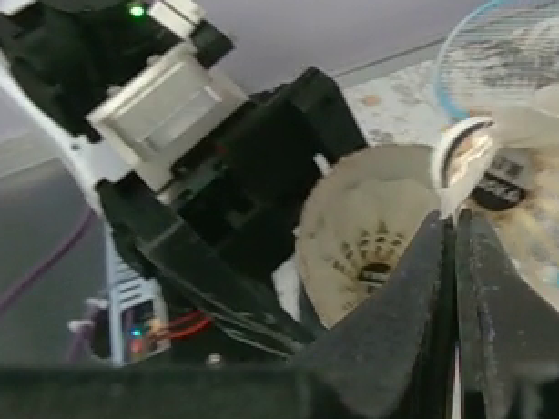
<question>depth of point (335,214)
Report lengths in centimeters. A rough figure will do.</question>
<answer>roughly 25 cm</answer>
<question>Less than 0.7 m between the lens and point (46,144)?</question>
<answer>no</answer>
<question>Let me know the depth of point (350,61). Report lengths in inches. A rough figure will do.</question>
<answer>roughly 37 in</answer>
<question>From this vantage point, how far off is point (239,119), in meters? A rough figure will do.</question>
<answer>roughly 0.38 m</answer>
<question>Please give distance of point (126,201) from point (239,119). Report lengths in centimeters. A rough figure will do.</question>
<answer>roughly 6 cm</answer>
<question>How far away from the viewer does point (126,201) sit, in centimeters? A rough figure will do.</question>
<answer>roughly 38 cm</answer>
